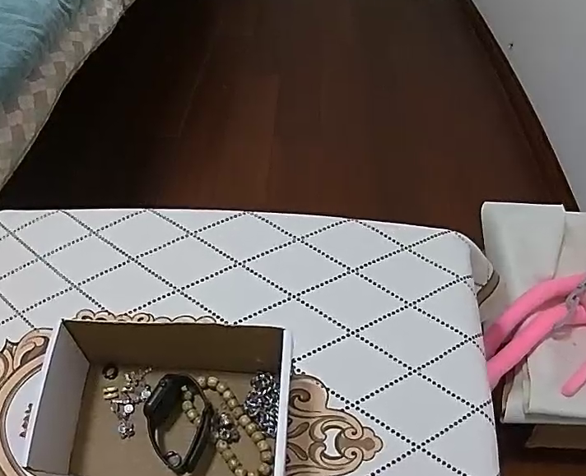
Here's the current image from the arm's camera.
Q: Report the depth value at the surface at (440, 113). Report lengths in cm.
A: 142 centimetres
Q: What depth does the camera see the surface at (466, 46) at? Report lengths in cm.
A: 174 centimetres
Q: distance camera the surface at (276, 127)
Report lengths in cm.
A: 133 centimetres
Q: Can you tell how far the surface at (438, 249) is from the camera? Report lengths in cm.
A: 50 centimetres
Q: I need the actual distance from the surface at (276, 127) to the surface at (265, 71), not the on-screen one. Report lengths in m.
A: 0.30 metres
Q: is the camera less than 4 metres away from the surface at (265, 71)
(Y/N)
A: Y
